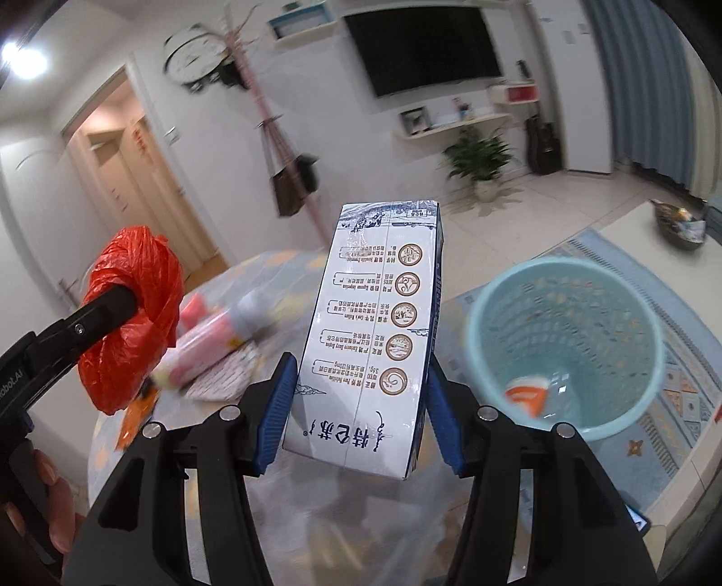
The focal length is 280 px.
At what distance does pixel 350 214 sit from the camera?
0.463 ft

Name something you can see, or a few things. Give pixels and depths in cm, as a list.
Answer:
- pale blue basket [568, 347]: 37.5 cm
- orange bag [134, 323]: 9.8 cm

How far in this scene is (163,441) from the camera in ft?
0.18

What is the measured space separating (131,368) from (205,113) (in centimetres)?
179.8

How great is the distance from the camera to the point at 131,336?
0.309 ft

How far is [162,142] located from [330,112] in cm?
110.4

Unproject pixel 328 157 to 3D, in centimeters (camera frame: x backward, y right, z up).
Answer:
(-158.5, -20.3, 85.0)

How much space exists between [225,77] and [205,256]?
2526 millimetres

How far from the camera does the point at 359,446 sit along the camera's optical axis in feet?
0.31

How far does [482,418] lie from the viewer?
0.239 ft

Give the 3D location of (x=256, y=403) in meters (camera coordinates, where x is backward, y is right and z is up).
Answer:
(-0.082, -0.034, -0.036)

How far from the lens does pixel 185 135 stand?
1263 millimetres

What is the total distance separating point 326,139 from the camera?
1.52 meters

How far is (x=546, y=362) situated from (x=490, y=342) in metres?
0.17

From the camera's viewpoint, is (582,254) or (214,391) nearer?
(214,391)

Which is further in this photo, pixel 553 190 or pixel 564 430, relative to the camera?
pixel 553 190

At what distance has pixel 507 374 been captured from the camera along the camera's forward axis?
0.40 m

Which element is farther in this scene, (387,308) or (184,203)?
(184,203)
